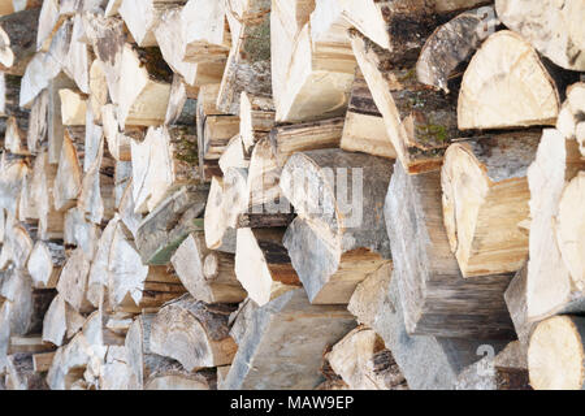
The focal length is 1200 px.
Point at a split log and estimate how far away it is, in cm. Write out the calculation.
Position in the image: (437, 268)
Edge pixels: (394, 167), (479, 338)
Size in pixels = √((479 − 394)² + (338 − 167)²) = 191 px
True size ≈ 20.0 cm
Distance from the camera = focal length × true size / size in pixels = 1200 × 20.0 / 191 = 125.7 cm
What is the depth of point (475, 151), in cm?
114.3
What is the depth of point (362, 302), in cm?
148.5
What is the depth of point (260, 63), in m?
1.634
